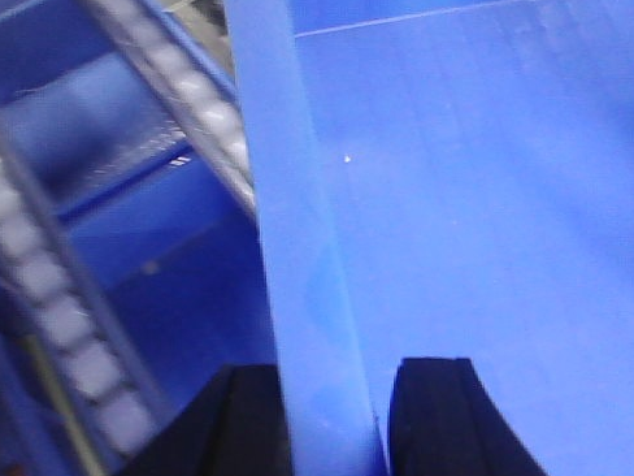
- Euclidean distance the bright-blue rectangular plastic bin seen at x=517, y=194 to the blue bin seen at x=517, y=260 (inches): 1.3
- Euclidean distance the spot at pixel x=612, y=265 to the spot at pixel x=361, y=265 (inches): 4.5
- Euclidean distance the spot at pixel x=200, y=416 to the spot at pixel x=272, y=226 (inches): 1.2
- Euclidean distance the spot at pixel x=372, y=303 to the spot at pixel x=502, y=37 (inches): 6.8
- the blue bin seen at x=517, y=260 depth value (inches): 11.5
- depth separation the spot at pixel x=372, y=303 to the spot at pixel x=502, y=37 (inches): 2.6
